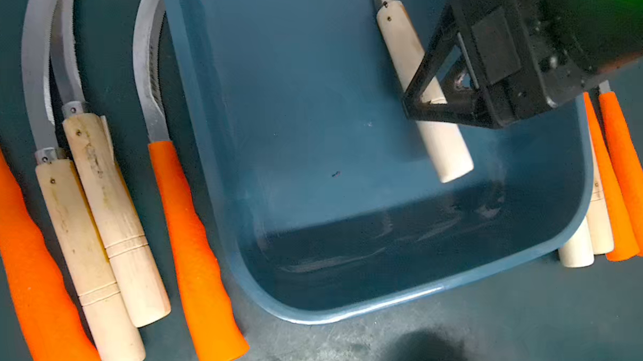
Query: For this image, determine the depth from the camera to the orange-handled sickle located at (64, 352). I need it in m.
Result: 0.214m.
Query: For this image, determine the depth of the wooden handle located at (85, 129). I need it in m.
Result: 0.219m.
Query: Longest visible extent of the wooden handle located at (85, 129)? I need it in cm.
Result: 12.7cm.
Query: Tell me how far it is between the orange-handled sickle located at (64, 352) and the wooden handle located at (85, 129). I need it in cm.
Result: 12.7cm.
